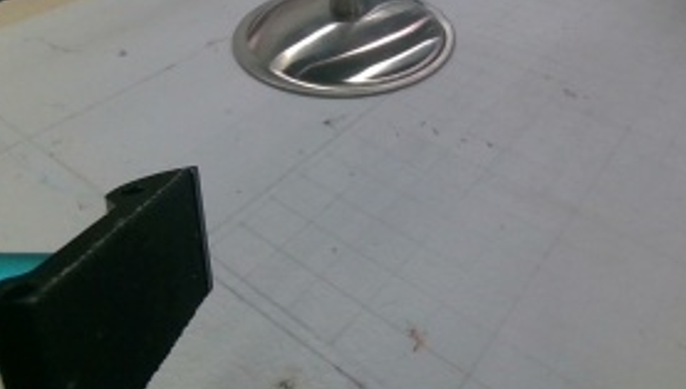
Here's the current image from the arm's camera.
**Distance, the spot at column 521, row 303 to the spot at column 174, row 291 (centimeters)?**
They're about 15.9 cm apart.

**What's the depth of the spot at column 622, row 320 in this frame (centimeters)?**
That's 20.3 cm.

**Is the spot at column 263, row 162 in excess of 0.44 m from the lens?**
No

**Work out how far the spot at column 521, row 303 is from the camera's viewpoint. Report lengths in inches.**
I'd say 8.3 in.

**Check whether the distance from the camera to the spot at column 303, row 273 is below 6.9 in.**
No

